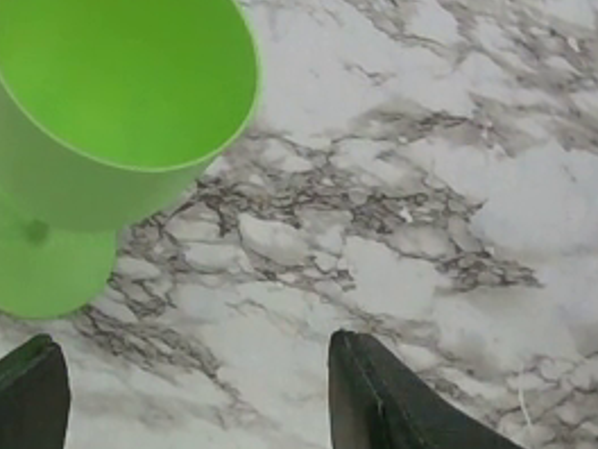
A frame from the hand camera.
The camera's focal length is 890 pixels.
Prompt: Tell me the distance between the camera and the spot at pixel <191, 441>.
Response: 39.2 cm.

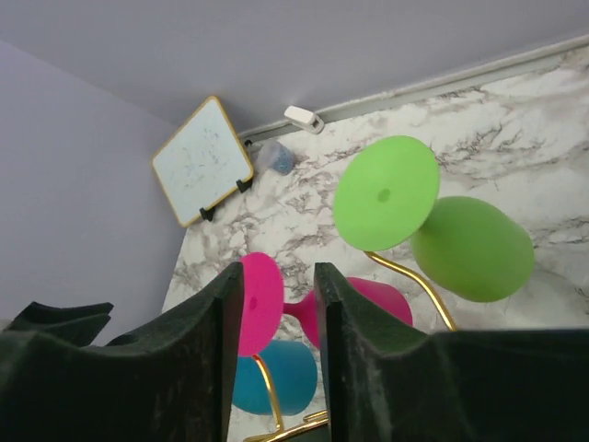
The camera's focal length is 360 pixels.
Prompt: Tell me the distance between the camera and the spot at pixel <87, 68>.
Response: 82.5 cm.

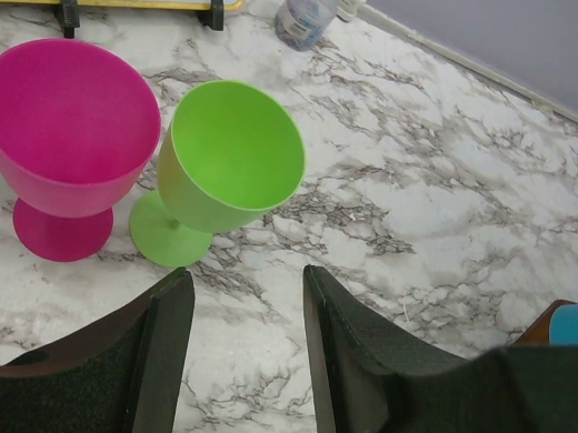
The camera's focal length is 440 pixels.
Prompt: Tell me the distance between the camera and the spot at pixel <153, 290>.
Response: 11.7 cm.

